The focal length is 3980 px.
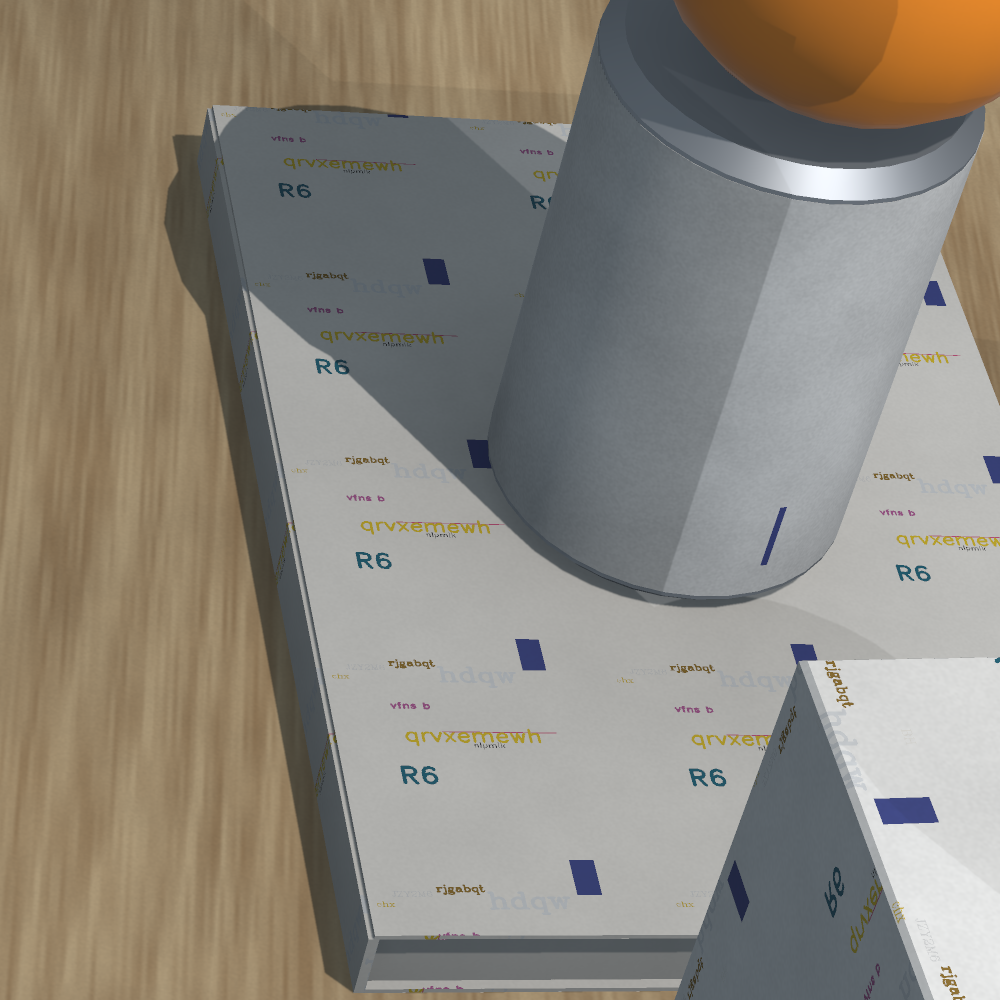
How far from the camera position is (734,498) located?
762 millimetres

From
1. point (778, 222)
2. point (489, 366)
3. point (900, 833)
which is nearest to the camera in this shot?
point (900, 833)

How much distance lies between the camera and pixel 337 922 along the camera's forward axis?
0.727 m

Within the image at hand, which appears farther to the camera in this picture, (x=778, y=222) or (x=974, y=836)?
(x=778, y=222)

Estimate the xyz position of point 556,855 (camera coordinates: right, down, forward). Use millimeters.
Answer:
(10, 65, 729)

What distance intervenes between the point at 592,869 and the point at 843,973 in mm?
219

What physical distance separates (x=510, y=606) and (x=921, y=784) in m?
0.268

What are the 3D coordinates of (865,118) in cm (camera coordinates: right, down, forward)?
(6.4, -6.7, 70.0)

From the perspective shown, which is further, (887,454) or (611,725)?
(887,454)

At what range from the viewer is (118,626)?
0.771 metres

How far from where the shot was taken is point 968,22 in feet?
2.230

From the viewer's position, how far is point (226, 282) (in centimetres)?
84.5

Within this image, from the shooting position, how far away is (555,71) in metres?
0.932

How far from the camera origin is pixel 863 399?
0.759 m

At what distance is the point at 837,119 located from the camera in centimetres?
70.4

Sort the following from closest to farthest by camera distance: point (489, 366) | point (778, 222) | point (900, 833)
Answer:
point (900, 833) < point (778, 222) < point (489, 366)

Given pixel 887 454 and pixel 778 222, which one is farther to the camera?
pixel 887 454

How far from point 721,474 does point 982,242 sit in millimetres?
183

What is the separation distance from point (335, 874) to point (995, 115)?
1.028 ft

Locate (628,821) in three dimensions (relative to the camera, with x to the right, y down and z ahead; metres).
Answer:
(0.024, 0.060, 0.739)

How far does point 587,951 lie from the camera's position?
723 millimetres

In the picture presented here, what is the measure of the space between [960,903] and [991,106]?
486 millimetres

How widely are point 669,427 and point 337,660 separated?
7.7cm
